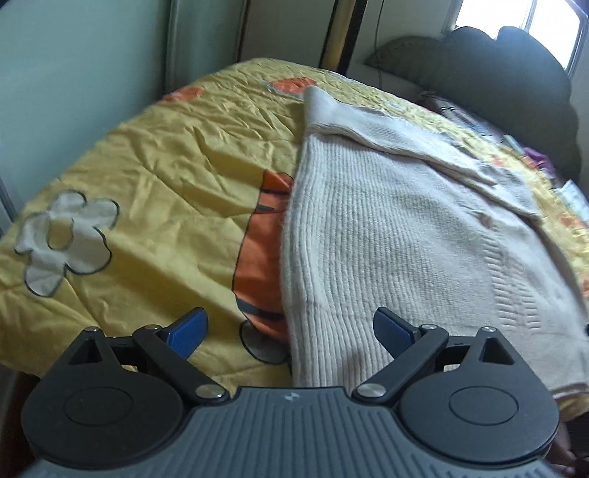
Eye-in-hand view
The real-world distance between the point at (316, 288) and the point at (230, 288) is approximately 2.2 inches.
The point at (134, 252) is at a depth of 6.5 inches.
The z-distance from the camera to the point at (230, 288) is 6.9 inches.
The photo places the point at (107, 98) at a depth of 21.8 inches.
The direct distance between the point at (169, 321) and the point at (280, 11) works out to 67.1 inches.
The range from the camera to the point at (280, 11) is 45.5 inches.
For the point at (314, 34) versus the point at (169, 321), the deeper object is the point at (314, 34).
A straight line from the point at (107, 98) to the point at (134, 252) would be 27.1 inches long.
